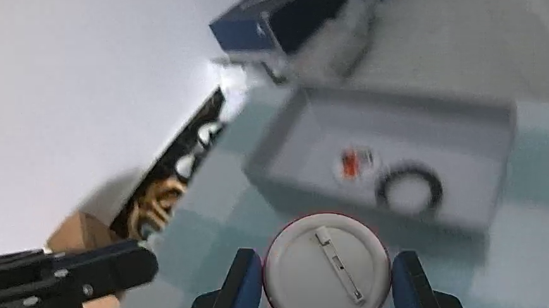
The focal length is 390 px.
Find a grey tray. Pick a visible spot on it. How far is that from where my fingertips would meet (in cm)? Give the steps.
Where the fingertips would meet: at (331, 266), depth ~ 12.9 cm
Grey tray: at (460, 139), depth ~ 29.2 cm
Ahead = object depth - fingertip depth = 29.2 - 12.9 = 16.3 cm
Right of the fingertips ~ 10.2 cm
Down from the fingertips ~ -5.2 cm
Straight-line distance = sqrt(ahead**2 + right**2 + down**2) = sqrt(16.3**2 + 10.2**2 + (-5.2)**2) = 19.9 cm
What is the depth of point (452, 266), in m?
0.250
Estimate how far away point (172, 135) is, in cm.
109.6
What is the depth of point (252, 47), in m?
1.062
